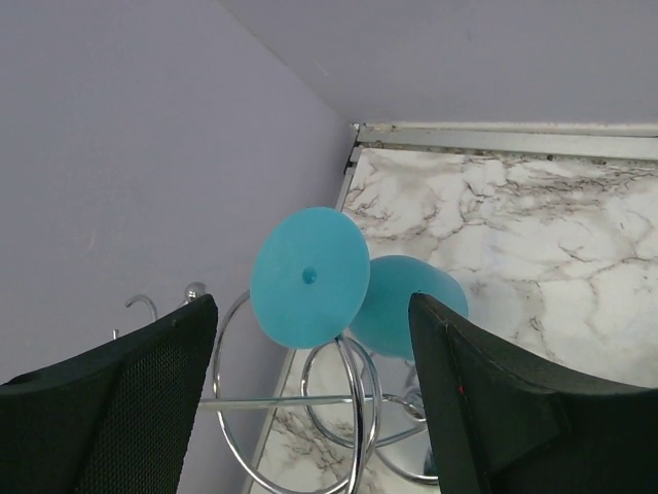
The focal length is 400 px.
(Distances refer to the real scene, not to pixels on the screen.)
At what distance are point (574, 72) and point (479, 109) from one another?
0.109 metres

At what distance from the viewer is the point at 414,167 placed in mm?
472

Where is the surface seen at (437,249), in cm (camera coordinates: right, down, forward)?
(11.2, -0.3, 43.1)

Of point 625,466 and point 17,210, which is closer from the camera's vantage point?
point 625,466

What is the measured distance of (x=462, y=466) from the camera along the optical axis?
0.305 feet

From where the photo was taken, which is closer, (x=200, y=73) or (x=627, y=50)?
(x=627, y=50)

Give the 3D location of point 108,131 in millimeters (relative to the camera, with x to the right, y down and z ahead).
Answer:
(-186, -100, 331)

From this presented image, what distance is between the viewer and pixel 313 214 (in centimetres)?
21.8

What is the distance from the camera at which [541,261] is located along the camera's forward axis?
14.62 inches

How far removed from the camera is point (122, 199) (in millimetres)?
351

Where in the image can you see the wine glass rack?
(308, 399)

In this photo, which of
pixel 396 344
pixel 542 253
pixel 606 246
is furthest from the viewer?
pixel 542 253

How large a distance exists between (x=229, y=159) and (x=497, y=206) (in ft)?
0.924

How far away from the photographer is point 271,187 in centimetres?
48.1

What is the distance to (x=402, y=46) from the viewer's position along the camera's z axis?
0.365 meters

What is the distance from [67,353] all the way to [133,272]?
0.085m

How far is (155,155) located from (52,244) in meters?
0.113

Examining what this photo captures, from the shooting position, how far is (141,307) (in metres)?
0.383

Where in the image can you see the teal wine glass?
(308,276)
